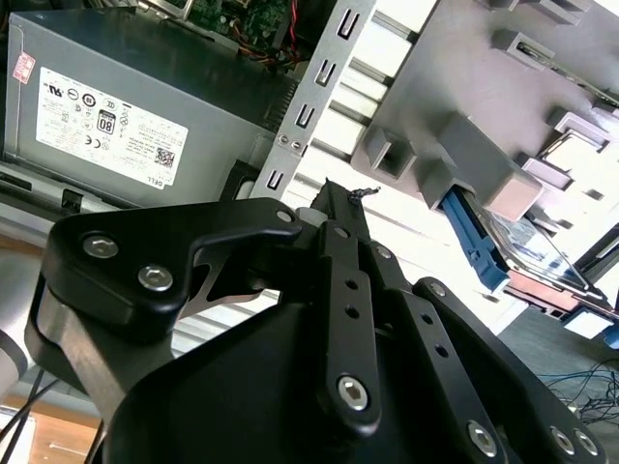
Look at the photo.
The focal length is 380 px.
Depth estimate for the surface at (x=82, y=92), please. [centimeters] Roughly 19.6 centimeters.
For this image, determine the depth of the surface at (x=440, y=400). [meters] I'd say 0.070 meters.
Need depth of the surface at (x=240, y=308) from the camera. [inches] It's 18.8 inches away.
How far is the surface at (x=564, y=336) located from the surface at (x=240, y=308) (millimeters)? approx 1656 millimeters
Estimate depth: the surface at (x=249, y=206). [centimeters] It's roughly 11.1 centimeters from the lens.
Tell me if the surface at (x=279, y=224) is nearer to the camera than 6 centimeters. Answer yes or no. no
